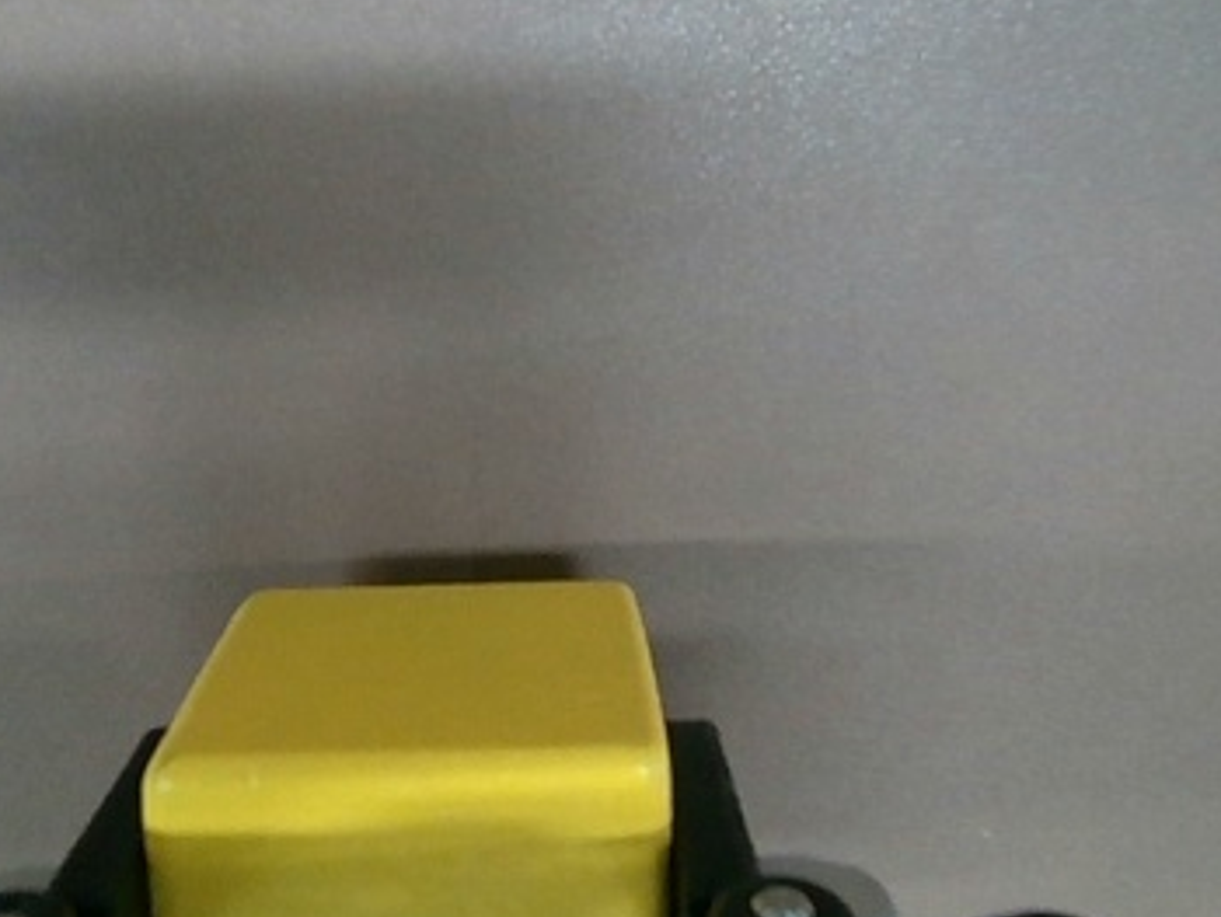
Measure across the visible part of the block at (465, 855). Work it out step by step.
Real size ~ 4.8 cm
Edge pixels: (148, 855), (668, 855)
Apparent size = 668 - 148 = 520 px
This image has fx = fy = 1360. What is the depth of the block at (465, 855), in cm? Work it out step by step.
Distance = focal length * real size / apparent size = 1360 * 4.8 / 520 = 12.6 cm
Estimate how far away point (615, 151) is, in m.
0.175
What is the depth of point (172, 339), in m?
0.178
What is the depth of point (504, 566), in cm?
18.4
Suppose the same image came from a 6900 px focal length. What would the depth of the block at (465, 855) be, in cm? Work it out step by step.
Distance = focal length * real size / apparent size = 6900 * 4.8 / 520 = 63.7 cm
